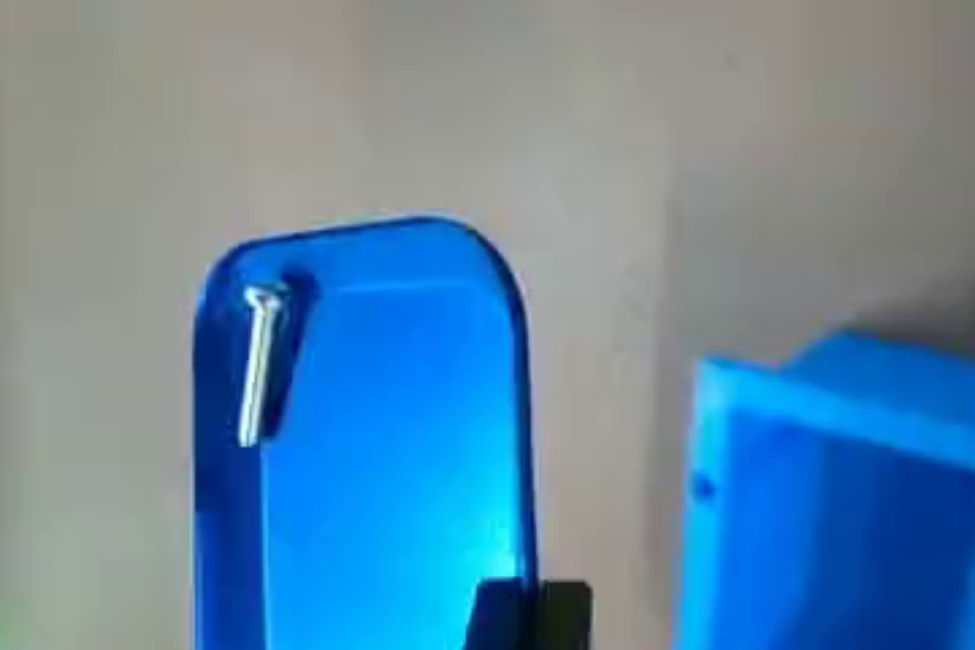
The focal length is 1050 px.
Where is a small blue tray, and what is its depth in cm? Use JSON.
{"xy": [345, 534], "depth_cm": 17.6}
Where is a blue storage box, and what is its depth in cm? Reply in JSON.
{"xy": [930, 564], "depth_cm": 32.5}
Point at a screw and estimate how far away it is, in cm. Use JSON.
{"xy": [261, 299], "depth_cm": 17.6}
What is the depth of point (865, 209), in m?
0.314
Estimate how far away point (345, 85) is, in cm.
41.3
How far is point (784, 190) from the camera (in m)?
0.326
